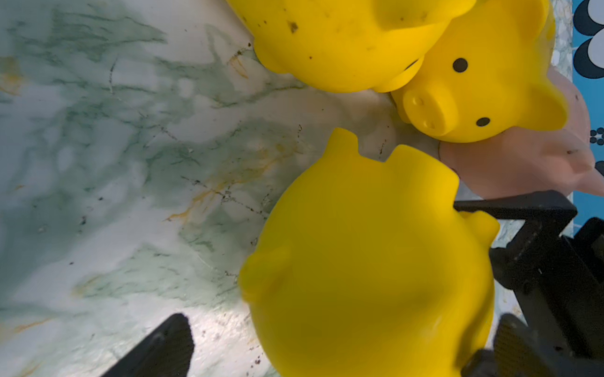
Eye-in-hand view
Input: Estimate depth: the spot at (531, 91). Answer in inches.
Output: about 6.3 in
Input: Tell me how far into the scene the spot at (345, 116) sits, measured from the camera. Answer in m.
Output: about 0.207 m
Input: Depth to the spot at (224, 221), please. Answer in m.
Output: about 0.166 m
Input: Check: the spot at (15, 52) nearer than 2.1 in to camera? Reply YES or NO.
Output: NO
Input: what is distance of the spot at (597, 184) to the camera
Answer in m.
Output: about 0.220 m
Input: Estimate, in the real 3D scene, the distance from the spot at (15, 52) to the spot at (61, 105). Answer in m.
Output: about 0.020 m
